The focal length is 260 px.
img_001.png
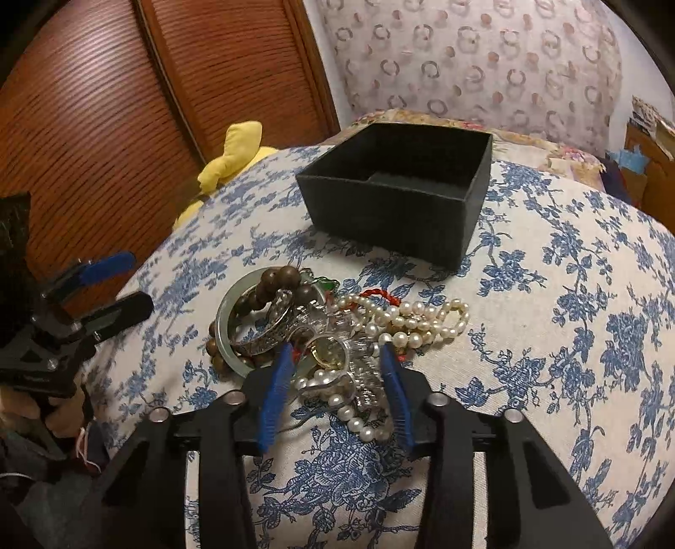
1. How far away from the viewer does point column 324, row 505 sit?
94 millimeters.
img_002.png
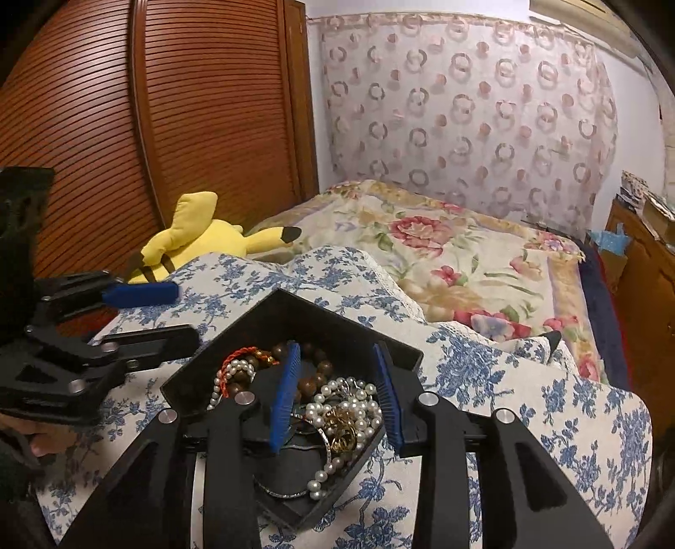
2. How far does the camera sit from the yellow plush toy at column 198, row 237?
594 millimeters.
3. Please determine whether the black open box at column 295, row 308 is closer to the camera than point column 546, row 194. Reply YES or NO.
YES.
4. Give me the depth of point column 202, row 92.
639 millimeters.
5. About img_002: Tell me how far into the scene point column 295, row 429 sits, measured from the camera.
163 millimeters.
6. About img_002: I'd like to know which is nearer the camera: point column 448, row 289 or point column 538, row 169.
Point column 448, row 289.
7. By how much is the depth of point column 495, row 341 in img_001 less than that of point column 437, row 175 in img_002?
1609 millimeters.
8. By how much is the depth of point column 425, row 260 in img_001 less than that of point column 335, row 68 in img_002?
1386 millimeters.
